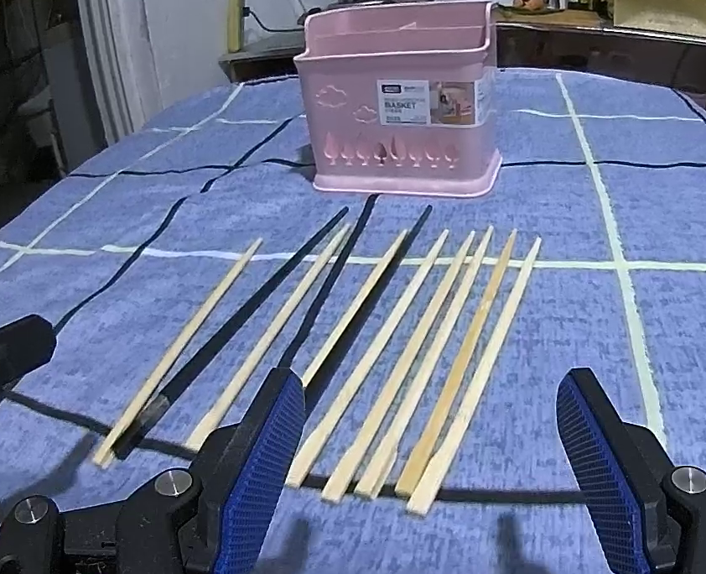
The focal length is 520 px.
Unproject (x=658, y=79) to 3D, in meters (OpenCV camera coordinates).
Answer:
(0.958, -0.657, 1.332)

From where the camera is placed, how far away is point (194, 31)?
1315 millimetres

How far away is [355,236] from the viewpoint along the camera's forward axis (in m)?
0.344

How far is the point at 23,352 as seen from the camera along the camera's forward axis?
16.2cm

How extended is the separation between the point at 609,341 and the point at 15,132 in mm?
3748

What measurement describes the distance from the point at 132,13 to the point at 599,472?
4.771 feet

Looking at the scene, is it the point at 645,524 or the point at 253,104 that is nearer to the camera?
the point at 645,524

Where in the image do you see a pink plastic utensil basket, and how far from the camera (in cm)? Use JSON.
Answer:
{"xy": [402, 98], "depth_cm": 35.1}

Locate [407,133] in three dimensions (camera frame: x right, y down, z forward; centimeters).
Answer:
(3.9, -11.3, 36.6)

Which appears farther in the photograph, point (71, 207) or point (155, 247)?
point (71, 207)

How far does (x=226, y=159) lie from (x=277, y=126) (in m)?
0.101

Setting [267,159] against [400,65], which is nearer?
[400,65]

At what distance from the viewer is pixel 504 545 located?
0.153m

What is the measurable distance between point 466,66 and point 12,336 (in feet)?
1.011

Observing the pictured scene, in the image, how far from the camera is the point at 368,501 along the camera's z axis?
0.590 ft

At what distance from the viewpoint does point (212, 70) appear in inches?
56.31

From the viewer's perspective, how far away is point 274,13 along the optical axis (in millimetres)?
1595

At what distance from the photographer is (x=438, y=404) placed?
21.2cm
